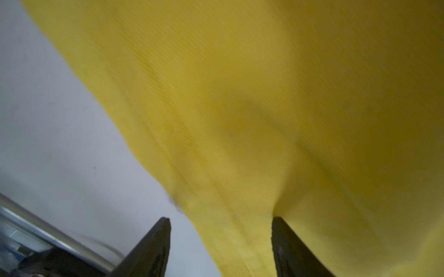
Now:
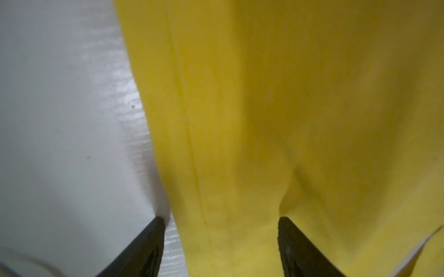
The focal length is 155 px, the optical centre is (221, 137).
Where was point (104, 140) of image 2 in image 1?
[95, 151]
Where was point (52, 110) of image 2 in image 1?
[56, 137]
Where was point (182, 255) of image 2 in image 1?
[197, 238]
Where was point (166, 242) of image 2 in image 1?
[179, 227]
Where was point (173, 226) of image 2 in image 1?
[177, 213]
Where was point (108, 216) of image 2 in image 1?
[127, 209]
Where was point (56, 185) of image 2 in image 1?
[85, 189]
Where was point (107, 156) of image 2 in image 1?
[103, 163]
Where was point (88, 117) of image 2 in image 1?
[78, 136]
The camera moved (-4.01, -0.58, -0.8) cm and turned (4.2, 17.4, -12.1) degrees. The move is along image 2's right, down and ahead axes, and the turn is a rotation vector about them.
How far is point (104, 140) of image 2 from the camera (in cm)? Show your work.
Match in image 1: (95, 151)
Lens distortion: small
Corrected for the turn = (95, 151) rotated by (-4.2, -17.4, 12.1) degrees = (-16, 126)
Shift in x = -16 − 104 = -120 px
Pixels from centre = -16 − 221 = -237 px
Depth = (focal length × move right − pixels from centre × move ahead) ÷ shift = (155 × (-4.01) − (-237) × (-0.8)) ÷ (-120) = (-621.55 − 189.6) ÷ (-120) = -811.15 ÷ (-120) = 6.8 cm
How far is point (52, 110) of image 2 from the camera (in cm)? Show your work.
Match in image 1: (56, 137)
Lens distortion: small
Corrected for the turn = (56, 137) rotated by (-4.2, -17.4, 12.1) degrees = (-91, 91)
Shift in x = -91 − 52 = -143 px
Pixels from centre = -91 − 221 = -312 px
Depth = (focal length × move right − pixels from centre × move ahead) ÷ shift = (155 × (-4.01) − (-312) × (-0.8)) ÷ (-143) = (-621.55 − 249.6) ÷ (-143) = -871.15 ÷ (-143) = 6.1 cm
